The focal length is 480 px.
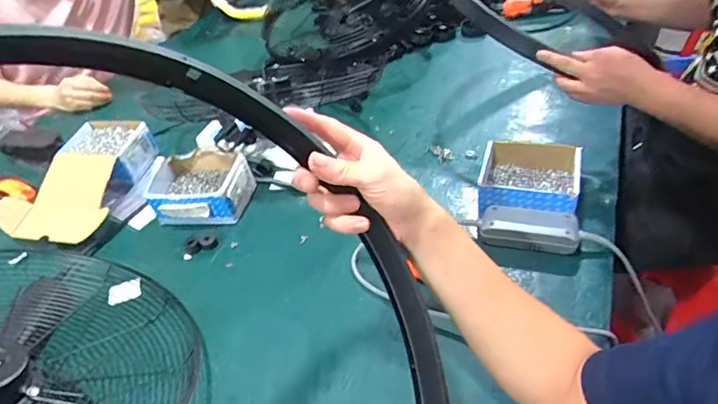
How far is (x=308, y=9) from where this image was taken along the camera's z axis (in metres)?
1.344

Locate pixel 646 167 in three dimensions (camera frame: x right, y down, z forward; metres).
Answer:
(0.518, -0.062, 0.868)

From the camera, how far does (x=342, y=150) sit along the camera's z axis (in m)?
0.445

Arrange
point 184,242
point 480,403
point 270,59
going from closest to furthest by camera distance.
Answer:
point 480,403 < point 184,242 < point 270,59

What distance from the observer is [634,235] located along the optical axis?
0.832 metres

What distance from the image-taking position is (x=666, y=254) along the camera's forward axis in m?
0.840

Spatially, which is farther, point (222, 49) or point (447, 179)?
point (222, 49)

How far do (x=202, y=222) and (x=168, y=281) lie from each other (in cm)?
12.1

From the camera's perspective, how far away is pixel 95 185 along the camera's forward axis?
827 millimetres

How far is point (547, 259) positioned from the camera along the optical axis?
64.0 cm

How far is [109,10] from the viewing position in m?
1.183

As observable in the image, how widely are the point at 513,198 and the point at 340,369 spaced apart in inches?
12.73

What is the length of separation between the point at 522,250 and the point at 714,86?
0.425m

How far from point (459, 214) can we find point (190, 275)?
413mm

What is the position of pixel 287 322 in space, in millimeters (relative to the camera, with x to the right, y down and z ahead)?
(-94, 160, 641)

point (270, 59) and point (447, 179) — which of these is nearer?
point (447, 179)

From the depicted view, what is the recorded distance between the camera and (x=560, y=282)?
0.613 metres

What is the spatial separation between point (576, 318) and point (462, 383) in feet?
0.529

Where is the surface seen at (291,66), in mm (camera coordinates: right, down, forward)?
(-150, -300, 1072)

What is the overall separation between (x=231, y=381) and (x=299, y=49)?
0.885 m

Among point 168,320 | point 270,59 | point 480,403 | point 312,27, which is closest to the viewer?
point 480,403

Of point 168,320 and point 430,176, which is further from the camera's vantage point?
point 430,176

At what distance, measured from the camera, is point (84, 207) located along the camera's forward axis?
81.9 cm
